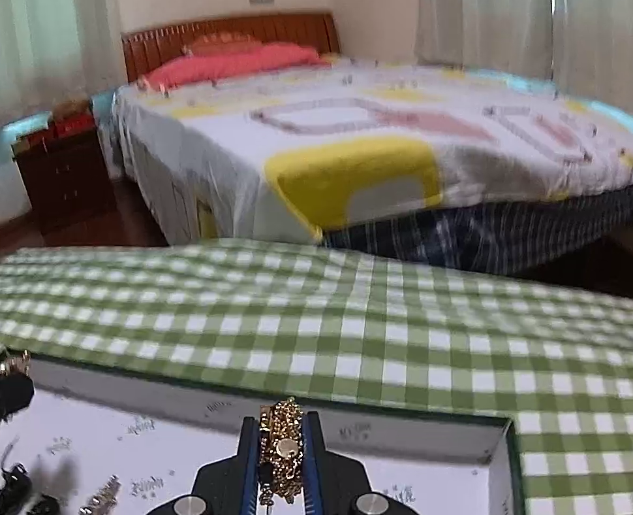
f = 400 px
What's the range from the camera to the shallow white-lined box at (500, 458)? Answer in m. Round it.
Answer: About 0.16 m.
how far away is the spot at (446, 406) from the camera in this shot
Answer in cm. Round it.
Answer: Looks like 21 cm.
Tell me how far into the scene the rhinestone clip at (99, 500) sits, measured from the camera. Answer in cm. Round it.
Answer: Roughly 16 cm from the viewpoint.
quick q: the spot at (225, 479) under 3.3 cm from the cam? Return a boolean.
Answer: False
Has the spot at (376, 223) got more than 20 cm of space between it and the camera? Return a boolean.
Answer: True
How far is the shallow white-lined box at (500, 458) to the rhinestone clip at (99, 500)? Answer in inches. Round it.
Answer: It's about 8 in.
